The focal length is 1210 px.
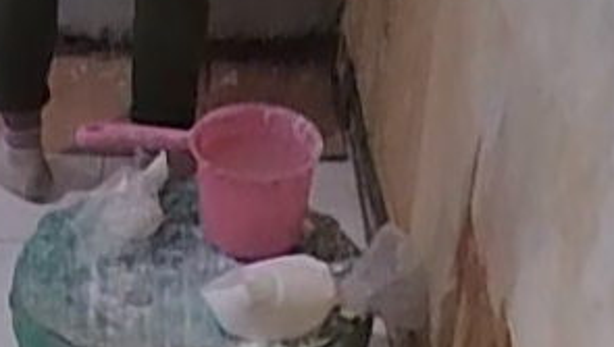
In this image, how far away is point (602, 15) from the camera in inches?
35.45

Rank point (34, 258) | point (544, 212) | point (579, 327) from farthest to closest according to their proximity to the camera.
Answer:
point (34, 258) → point (544, 212) → point (579, 327)

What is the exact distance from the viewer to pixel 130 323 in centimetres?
124.7

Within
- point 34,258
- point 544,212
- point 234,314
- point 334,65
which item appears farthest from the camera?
point 334,65

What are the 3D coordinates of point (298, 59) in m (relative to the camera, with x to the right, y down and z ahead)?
(-0.015, -0.197, 2.087)

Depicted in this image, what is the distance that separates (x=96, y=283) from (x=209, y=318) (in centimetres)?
15.0

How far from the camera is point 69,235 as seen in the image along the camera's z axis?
4.378 ft

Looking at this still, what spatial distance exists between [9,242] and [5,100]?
8.81 inches

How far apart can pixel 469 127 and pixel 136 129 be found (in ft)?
1.153

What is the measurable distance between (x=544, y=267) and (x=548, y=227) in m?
0.035

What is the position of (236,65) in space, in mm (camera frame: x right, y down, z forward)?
(-124, -189, 2118)

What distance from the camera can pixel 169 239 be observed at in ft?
4.277

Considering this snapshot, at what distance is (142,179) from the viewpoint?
1340mm

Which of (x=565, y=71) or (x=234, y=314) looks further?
(x=234, y=314)

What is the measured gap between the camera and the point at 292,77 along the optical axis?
2110mm

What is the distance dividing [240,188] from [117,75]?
101.6 centimetres

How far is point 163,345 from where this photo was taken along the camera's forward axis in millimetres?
1218

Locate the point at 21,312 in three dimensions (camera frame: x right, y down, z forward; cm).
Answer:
(-28.1, 13.8, 117.8)

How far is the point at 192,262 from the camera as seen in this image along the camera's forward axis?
1.292m

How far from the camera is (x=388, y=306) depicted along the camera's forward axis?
1.307 meters

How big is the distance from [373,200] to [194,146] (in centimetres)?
88.5

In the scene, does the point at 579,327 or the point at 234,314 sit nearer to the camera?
the point at 579,327

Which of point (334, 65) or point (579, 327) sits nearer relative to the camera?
point (579, 327)
